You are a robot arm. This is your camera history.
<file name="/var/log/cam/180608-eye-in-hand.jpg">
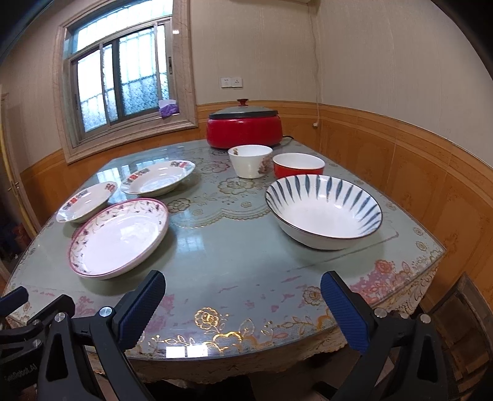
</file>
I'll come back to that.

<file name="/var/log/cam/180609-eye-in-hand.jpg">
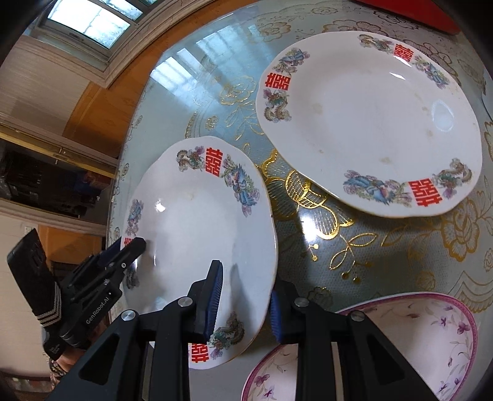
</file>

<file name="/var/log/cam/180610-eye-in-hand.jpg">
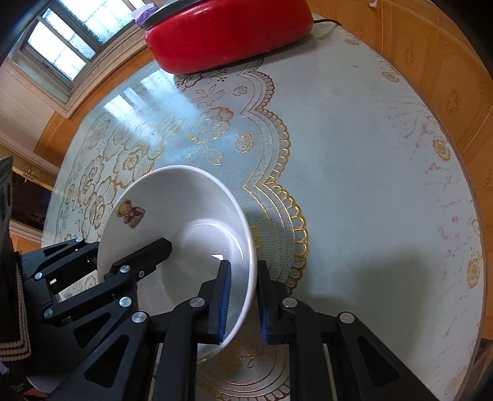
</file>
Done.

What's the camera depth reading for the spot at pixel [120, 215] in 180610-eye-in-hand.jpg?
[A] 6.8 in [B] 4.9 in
B
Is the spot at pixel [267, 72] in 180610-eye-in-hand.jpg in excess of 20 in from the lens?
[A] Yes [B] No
B
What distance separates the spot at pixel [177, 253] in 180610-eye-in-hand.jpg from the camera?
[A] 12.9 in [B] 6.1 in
B
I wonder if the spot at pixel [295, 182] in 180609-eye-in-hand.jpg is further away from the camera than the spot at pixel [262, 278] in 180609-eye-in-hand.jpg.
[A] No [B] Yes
B
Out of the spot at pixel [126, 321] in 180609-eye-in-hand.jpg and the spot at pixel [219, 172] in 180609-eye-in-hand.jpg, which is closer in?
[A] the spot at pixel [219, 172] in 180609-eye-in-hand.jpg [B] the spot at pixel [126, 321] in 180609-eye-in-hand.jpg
B
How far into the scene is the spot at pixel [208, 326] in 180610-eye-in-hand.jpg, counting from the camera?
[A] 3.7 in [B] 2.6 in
B
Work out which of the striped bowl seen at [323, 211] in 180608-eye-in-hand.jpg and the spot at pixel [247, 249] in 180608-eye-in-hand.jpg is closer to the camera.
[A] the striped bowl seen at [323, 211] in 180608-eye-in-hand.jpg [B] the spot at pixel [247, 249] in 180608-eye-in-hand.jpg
B
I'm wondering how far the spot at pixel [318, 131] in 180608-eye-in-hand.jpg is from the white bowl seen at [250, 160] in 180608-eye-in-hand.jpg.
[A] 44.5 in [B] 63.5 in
B
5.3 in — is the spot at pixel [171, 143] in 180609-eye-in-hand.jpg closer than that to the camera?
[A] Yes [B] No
B
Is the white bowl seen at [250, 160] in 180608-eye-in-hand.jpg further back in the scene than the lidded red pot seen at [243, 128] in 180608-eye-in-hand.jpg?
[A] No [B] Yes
A
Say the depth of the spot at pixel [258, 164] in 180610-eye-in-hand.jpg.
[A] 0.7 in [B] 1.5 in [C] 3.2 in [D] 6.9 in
D
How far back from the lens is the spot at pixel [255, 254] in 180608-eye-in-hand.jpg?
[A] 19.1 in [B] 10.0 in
B
